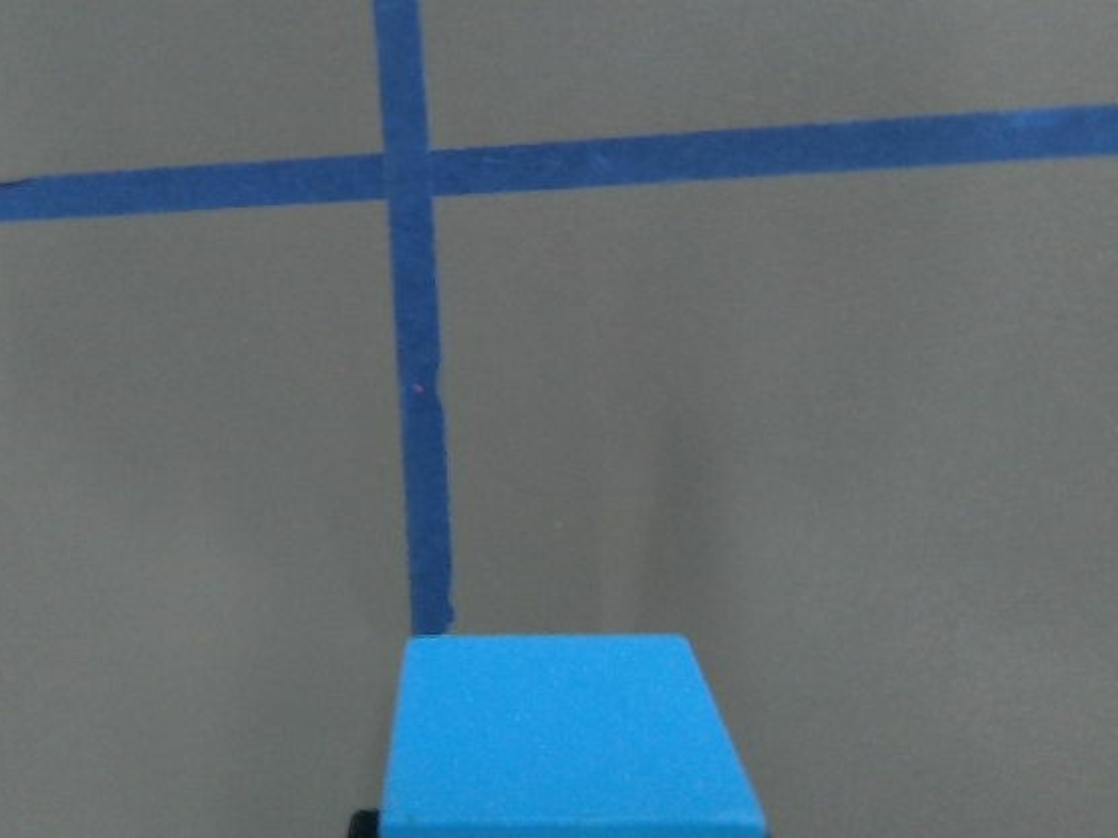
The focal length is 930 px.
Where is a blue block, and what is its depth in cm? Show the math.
Position in the image: (524, 736)
Edge pixels: (393, 736), (728, 736)
Span in the image = 728 - 393 = 335 px
Real span ≈ 4.7 cm
Distance = focal length × real span / span in the image = 930 × 4.7 / 335 = 13.0 cm
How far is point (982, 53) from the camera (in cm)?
18.5
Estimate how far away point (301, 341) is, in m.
0.209
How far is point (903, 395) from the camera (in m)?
0.192
